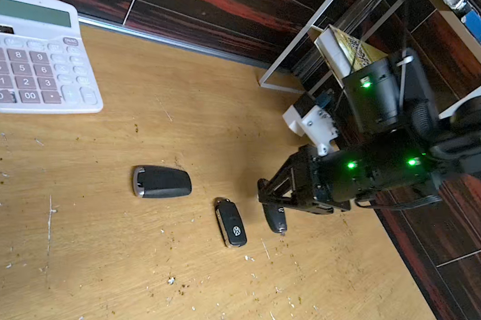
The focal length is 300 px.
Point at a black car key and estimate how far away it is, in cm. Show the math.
Pixel: (231, 224)
Edge pixels: (223, 198), (237, 246)
Size in the image = √((237 − 223)² + (246 − 198)²) = 50 px
Actual size ≈ 6.8 cm
Depth = focal length × actual size ÷ size in the image = 300 × 6.8 ÷ 50 = 40.8 cm
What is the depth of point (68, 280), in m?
0.291
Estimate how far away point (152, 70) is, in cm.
51.2
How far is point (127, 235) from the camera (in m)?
0.348
